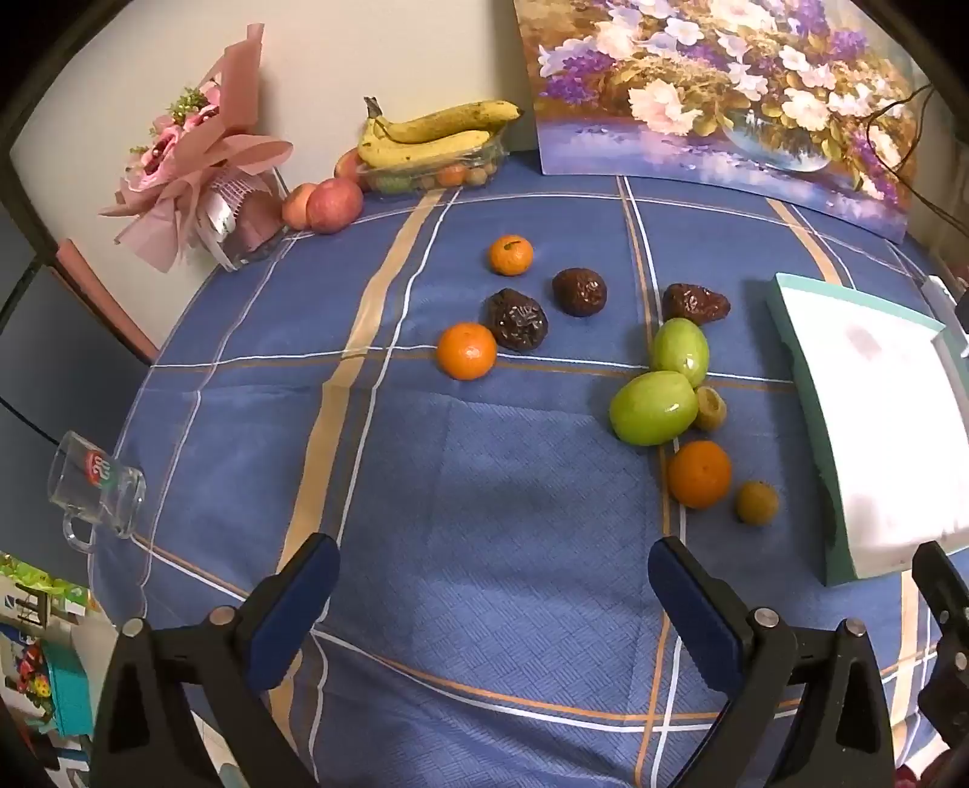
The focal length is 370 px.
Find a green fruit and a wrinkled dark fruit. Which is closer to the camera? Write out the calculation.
Green fruit: pixel (654, 406), depth ~ 17.7 cm
Wrinkled dark fruit: pixel (516, 318), depth ~ 22.9 cm
Compare the depths: 17.7 < 22.9
Closer: green fruit
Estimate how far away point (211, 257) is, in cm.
44.9
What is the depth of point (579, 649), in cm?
15.5
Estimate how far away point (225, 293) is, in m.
0.397
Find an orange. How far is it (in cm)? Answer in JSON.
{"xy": [697, 471], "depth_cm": 16.2}
